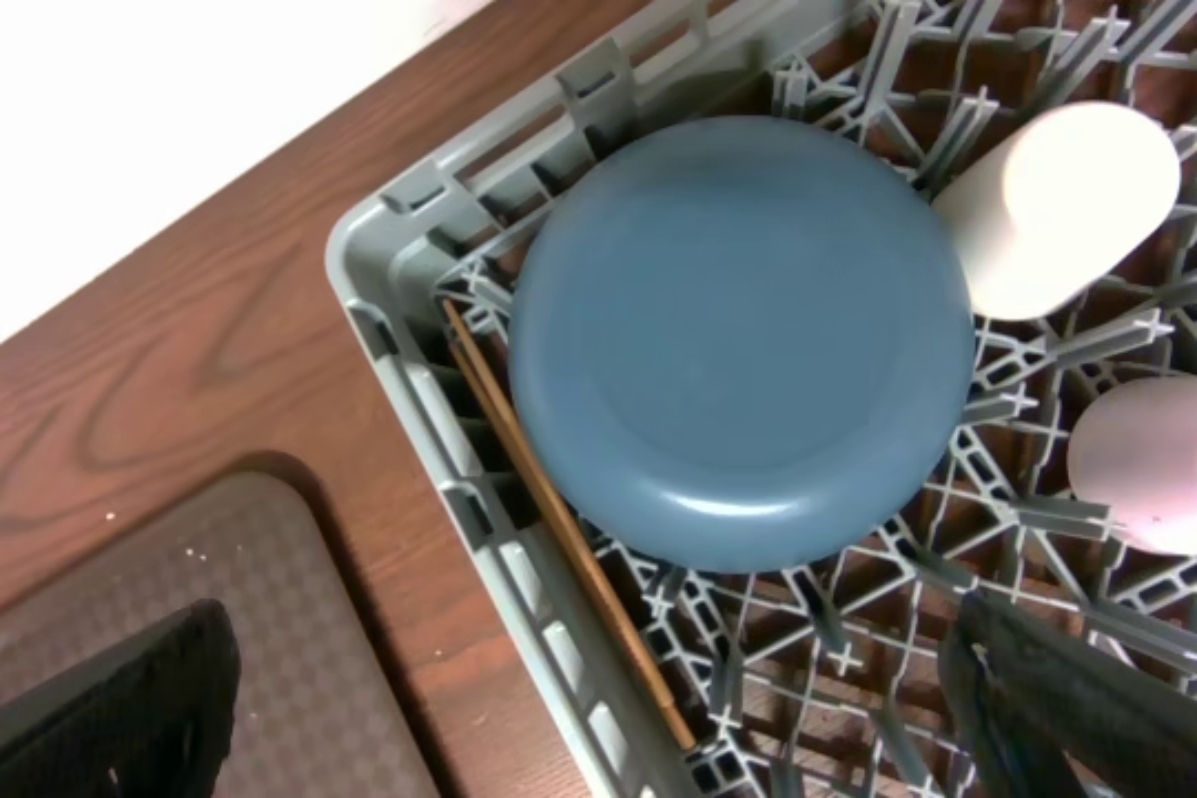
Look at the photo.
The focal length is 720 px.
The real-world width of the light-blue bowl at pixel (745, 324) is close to 17.8 centimeters.
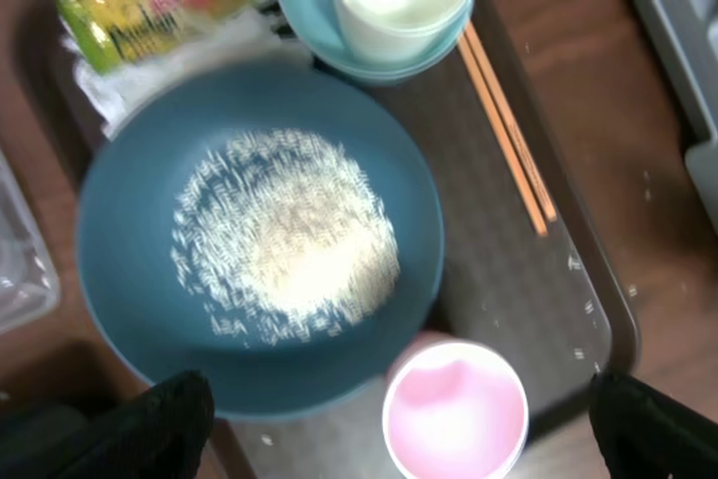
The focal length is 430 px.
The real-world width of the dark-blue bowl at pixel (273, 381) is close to 20.0 centimeters.
